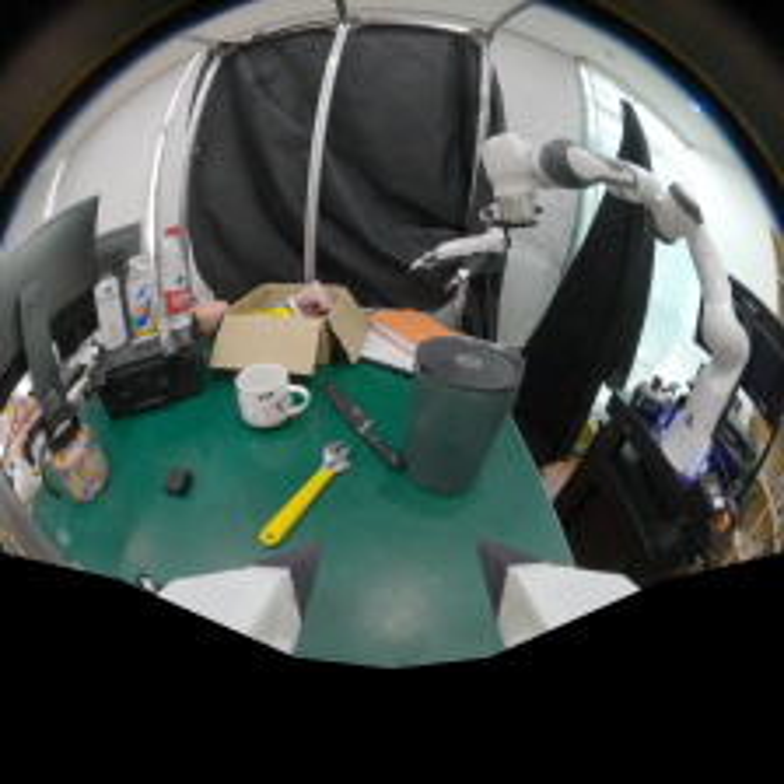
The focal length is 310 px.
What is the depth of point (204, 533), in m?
0.307
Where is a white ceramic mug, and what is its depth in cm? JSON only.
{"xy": [267, 397], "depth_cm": 44.2}
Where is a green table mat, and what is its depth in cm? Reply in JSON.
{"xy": [211, 526], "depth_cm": 31.9}
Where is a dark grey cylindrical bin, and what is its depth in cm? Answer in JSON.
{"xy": [463, 414], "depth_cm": 33.1}
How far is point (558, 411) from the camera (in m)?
1.287
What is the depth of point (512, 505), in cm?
39.9
